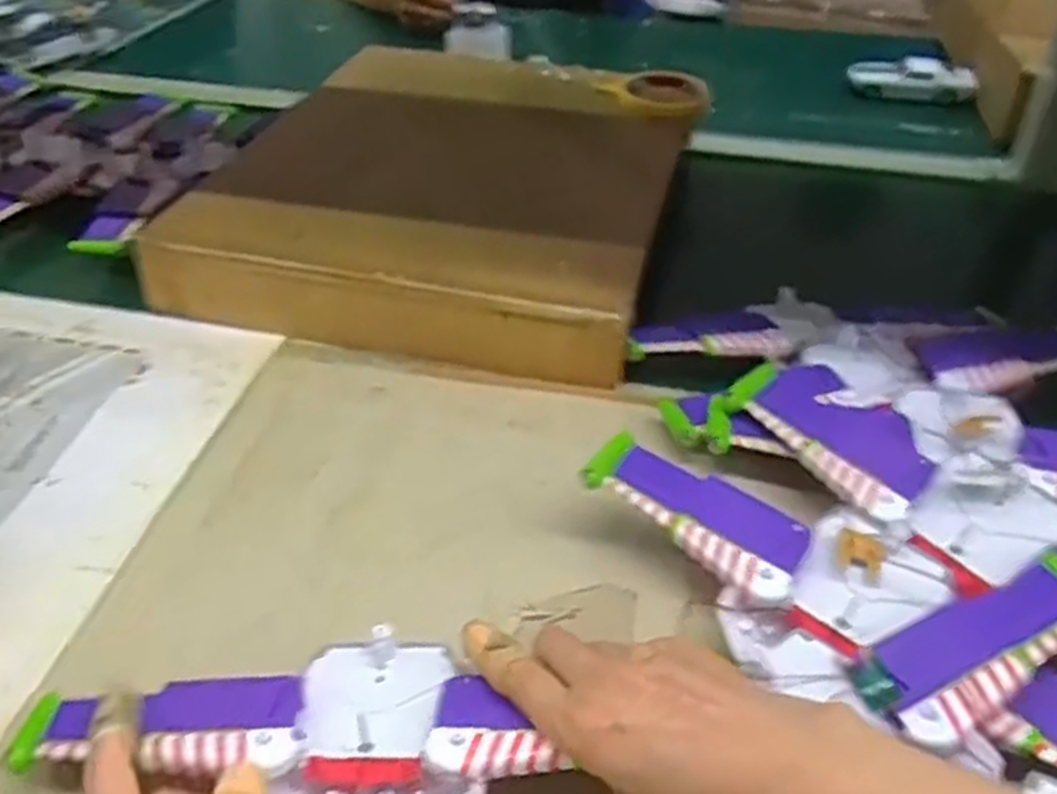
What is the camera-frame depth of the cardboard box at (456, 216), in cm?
78.7
